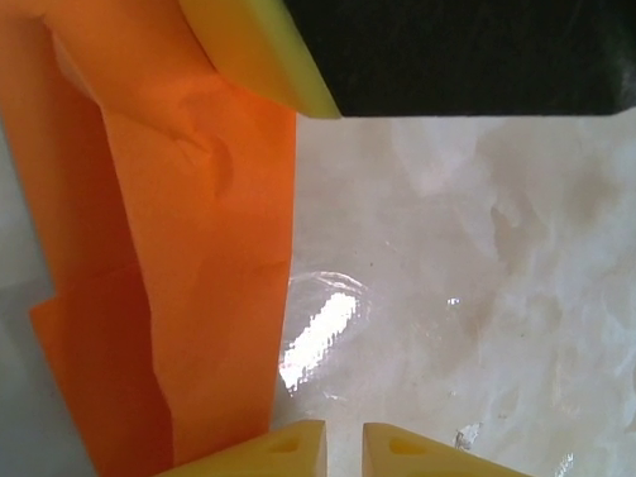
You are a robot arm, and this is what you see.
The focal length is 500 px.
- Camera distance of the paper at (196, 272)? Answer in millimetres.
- 88 millimetres
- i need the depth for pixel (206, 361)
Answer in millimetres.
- 88 millimetres
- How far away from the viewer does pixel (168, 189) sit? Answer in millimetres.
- 85 millimetres
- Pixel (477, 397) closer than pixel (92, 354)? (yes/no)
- no
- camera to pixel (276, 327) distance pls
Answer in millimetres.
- 96 millimetres
